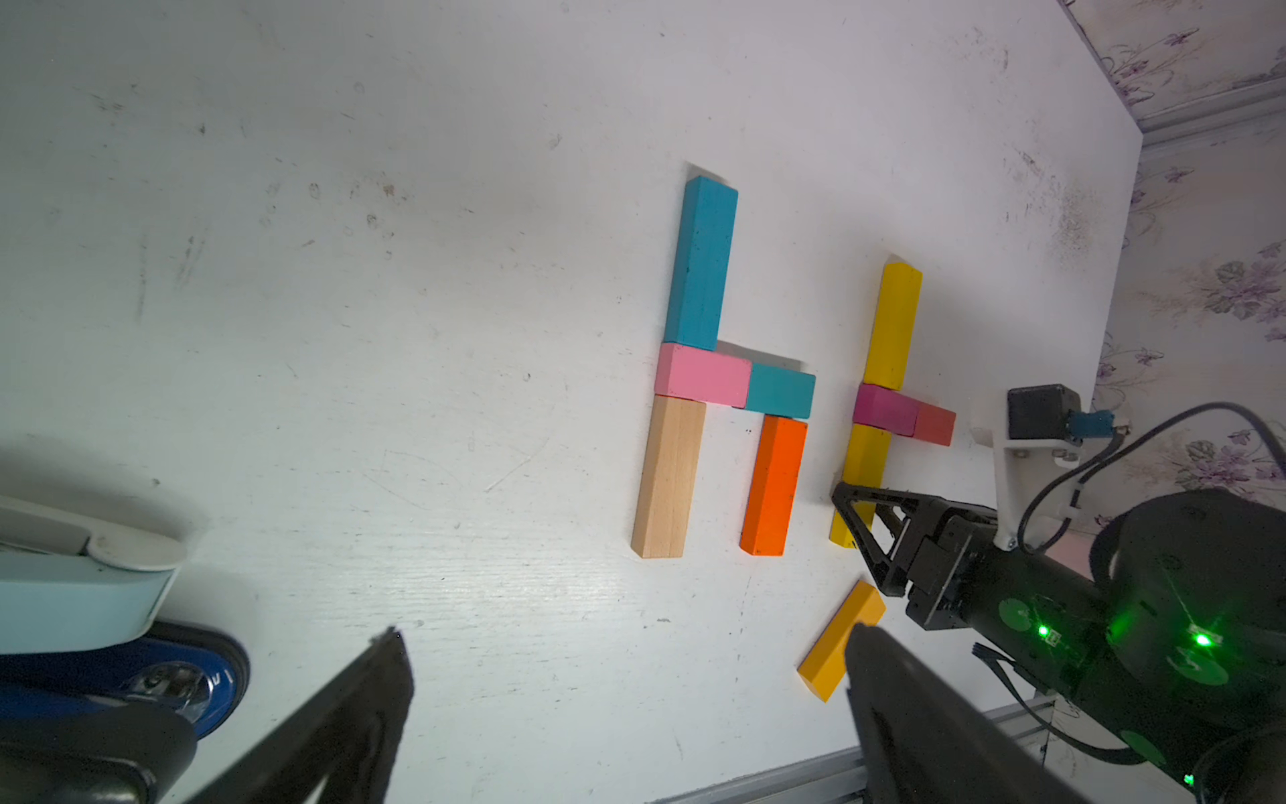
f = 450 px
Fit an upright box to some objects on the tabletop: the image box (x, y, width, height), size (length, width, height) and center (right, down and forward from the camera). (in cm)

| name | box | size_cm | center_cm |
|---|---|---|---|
| pink wooden block | [654, 343, 98, 65] | [6.1, 2.8, 1.5] | [3.5, -1.5, 27.4] |

